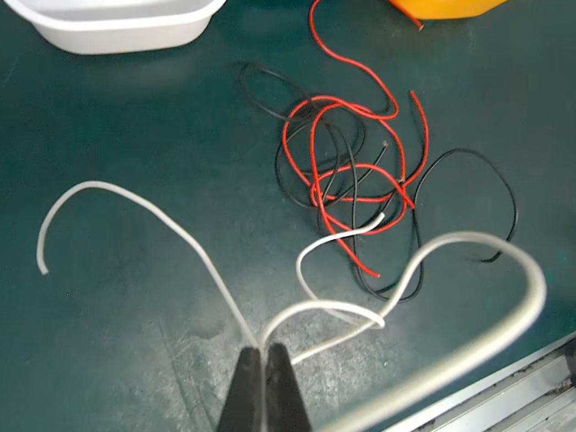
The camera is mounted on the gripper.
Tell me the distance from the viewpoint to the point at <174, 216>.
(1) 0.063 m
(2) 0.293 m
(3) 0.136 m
2
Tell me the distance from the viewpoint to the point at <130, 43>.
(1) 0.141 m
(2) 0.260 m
2
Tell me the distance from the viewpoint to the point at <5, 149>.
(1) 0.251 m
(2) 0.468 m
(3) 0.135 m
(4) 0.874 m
1
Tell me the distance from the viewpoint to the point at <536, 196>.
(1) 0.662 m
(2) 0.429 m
2
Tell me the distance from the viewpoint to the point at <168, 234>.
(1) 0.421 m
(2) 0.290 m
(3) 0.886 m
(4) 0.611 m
2
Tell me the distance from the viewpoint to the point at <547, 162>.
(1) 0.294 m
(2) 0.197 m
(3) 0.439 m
3
